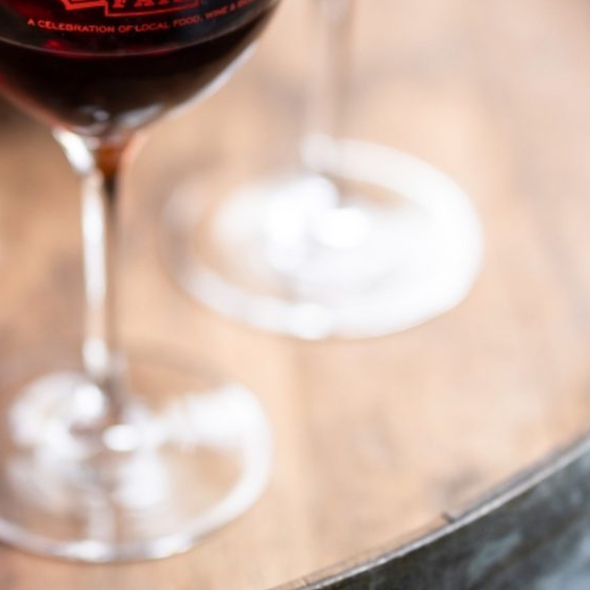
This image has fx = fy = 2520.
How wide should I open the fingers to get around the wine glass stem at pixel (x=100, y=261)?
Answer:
7 millimeters.
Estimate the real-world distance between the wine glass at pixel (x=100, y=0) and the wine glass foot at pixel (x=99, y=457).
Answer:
131 millimeters.
